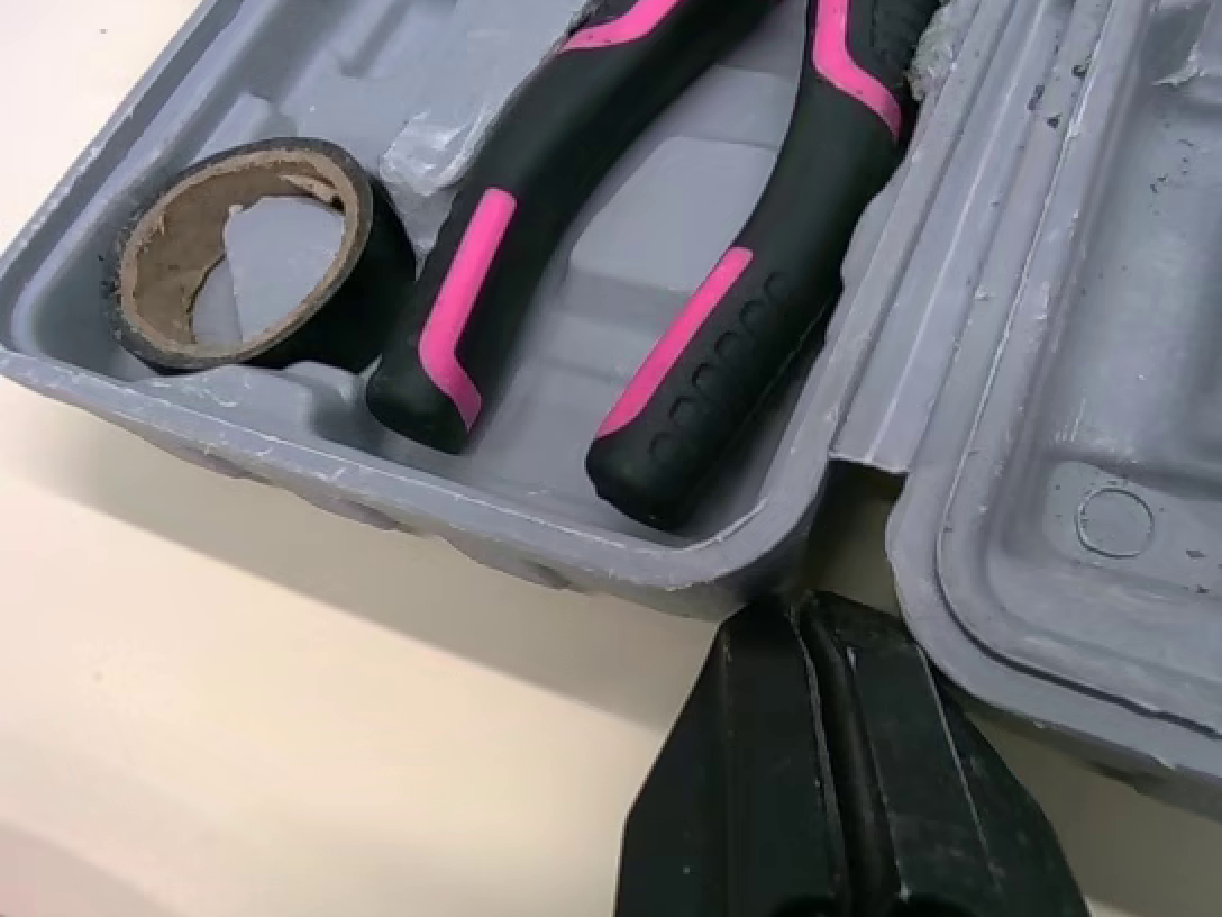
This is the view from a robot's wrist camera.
**Check whether the width of the black tape roll at pixel (171, 239) is under 6 cm.
Options: No | Yes**
Yes

**Camera distance of the pink-and-black pliers at pixel (645, 43)?
Options: 12 cm | 24 cm | 48 cm | 6 cm**
12 cm

